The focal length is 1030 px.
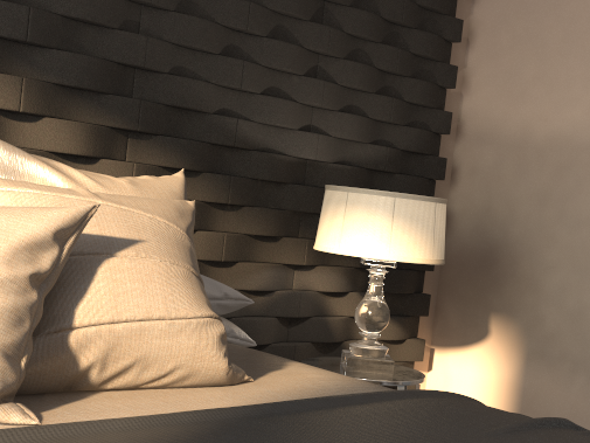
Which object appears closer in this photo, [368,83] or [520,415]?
[520,415]

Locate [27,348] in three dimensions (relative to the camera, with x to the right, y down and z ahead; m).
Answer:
(-0.47, 0.23, 1.87)

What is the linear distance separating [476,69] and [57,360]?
3.00 meters

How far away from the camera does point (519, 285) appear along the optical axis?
4.30 metres

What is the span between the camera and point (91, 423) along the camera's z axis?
1697mm

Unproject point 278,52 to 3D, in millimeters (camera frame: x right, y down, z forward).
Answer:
(-52, -599, 3701)

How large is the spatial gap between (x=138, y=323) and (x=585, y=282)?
248 cm

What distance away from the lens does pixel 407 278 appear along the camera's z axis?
432cm

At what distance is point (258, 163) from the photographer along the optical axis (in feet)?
12.1

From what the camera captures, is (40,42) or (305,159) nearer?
(40,42)

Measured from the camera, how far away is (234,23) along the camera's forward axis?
3.56m

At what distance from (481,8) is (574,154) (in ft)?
2.76

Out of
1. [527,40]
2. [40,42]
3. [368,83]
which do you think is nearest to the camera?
[40,42]

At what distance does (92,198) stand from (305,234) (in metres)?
1.75

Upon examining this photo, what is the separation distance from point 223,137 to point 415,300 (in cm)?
129

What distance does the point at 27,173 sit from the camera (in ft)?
8.18

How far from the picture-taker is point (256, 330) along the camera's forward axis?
3.75 m

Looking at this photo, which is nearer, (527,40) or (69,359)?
(69,359)

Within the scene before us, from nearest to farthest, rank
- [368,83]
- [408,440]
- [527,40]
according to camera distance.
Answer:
[408,440] → [368,83] → [527,40]

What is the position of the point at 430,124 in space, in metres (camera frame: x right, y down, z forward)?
(0.58, -0.41, 4.37)

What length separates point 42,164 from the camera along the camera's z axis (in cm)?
251

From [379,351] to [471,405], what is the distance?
50.0 inches

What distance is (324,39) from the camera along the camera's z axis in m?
3.85
